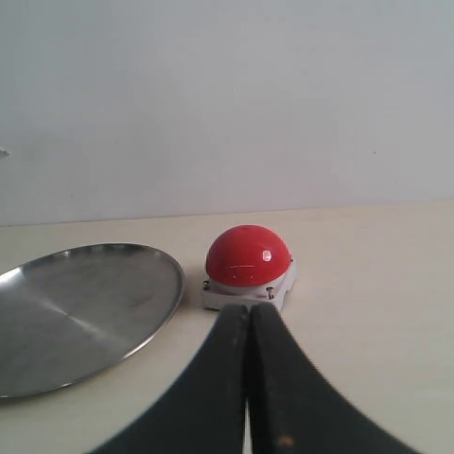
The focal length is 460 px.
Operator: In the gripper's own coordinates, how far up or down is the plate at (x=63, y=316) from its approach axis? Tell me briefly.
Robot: You'd move 8.4 inches down.
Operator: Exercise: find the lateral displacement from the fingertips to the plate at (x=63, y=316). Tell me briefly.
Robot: About 7.6 inches left.
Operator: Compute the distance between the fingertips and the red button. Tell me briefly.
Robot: 13.6 inches, roughly.
